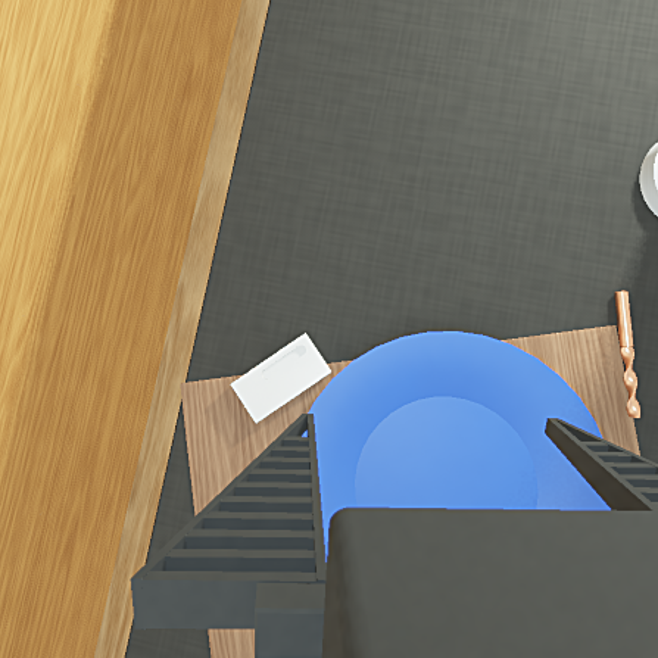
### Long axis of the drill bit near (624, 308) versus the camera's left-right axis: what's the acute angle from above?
87 degrees.

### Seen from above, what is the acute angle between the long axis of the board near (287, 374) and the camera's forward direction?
55 degrees.

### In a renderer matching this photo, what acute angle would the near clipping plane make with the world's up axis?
89 degrees.

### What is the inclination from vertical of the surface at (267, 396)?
90 degrees.

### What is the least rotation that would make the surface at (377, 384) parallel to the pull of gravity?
79 degrees.

